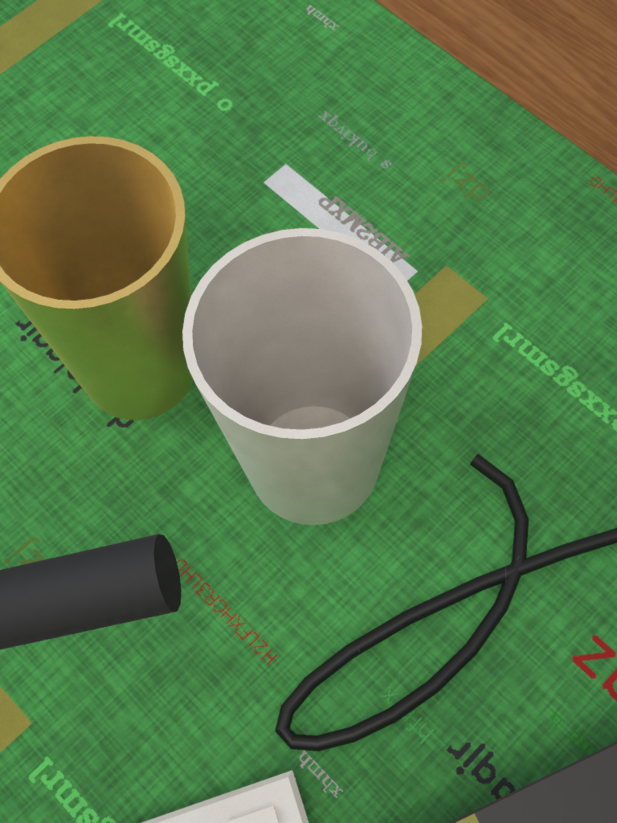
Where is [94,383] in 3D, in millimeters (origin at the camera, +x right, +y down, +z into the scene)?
(-80, -10, 424)

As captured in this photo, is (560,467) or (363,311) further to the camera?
(560,467)

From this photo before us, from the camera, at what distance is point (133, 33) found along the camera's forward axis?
0.546 m

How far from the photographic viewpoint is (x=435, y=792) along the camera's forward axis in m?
0.396

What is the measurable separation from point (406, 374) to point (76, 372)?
140 millimetres

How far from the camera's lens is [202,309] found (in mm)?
359

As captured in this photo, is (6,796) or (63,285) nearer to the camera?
(6,796)

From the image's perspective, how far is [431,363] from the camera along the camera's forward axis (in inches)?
18.33

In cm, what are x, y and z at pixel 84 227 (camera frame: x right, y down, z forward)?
(-8.3, -6.8, 42.0)

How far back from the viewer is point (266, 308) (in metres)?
0.392

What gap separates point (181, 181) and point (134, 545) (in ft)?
0.800

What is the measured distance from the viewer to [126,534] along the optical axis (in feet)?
1.442

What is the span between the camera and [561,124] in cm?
158.9

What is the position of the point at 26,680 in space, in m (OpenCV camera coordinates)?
(-0.104, 0.099, 0.417)

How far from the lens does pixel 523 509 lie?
1.420 feet

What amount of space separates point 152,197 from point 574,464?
0.192 meters

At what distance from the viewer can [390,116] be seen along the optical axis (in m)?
0.519

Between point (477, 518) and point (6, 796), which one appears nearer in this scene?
point (6, 796)

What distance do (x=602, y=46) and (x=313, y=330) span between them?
139.8cm

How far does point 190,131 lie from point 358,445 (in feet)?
0.742

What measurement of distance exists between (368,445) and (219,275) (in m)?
0.072
